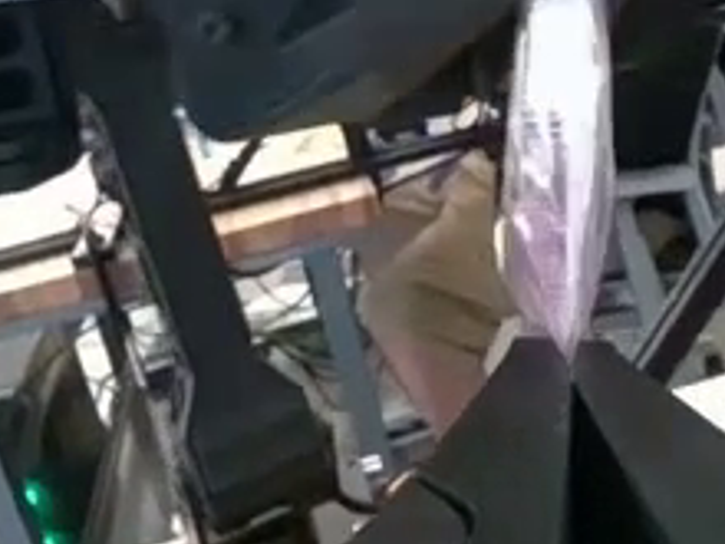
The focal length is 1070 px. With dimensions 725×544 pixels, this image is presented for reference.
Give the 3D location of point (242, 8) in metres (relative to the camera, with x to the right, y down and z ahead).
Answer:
(-0.017, -0.038, 0.156)

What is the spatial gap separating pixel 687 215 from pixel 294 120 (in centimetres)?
191.1

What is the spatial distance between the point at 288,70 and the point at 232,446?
441mm

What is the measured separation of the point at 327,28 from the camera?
142 mm

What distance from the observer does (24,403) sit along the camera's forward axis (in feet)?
6.462

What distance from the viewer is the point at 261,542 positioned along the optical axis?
0.618m

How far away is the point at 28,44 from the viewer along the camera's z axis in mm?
179

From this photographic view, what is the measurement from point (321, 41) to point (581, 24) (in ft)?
0.162

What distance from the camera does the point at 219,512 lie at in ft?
1.948

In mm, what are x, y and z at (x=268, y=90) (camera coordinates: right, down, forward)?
(-14, -27, 160)

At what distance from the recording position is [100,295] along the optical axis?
5.332 ft

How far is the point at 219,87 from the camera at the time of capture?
0.524 ft

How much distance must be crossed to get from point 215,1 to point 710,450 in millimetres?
105

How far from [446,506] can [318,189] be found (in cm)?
173.6

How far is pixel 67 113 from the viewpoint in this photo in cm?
18.4

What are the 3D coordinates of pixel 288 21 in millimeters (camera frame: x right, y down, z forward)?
(-10, -36, 155)

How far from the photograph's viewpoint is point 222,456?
0.577m
